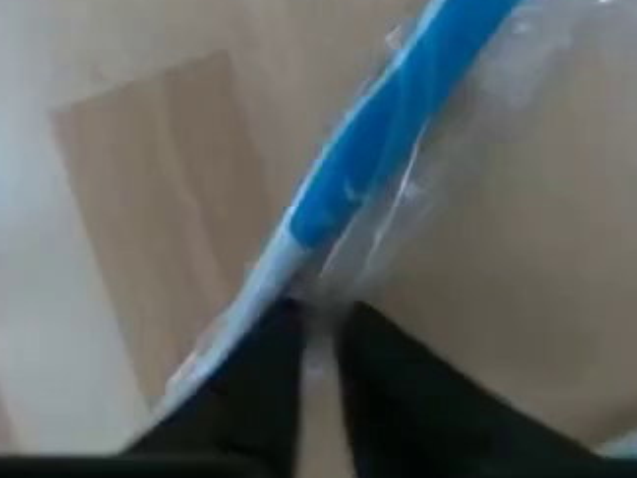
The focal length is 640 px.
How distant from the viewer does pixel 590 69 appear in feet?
0.266

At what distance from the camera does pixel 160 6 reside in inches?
3.80

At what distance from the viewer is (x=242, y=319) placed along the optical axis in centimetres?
10.8

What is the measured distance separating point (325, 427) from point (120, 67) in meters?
0.069

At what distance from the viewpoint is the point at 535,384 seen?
0.098 m

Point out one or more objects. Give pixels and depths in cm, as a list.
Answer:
- wrapped toothbrush (419, 117): 8.6 cm

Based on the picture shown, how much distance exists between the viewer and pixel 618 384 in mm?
95

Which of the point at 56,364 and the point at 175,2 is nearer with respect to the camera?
the point at 175,2

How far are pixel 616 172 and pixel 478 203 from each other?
0.017 m

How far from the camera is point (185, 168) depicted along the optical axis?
0.337 ft

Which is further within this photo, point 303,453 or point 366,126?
point 303,453

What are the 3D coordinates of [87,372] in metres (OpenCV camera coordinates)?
(-0.044, 0.026, 0.119)

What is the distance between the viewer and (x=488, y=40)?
0.082 metres

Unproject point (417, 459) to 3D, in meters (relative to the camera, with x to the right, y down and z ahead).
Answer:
(0.010, 0.023, 0.068)

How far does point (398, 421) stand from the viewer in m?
0.073

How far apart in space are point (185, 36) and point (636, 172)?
0.218 feet
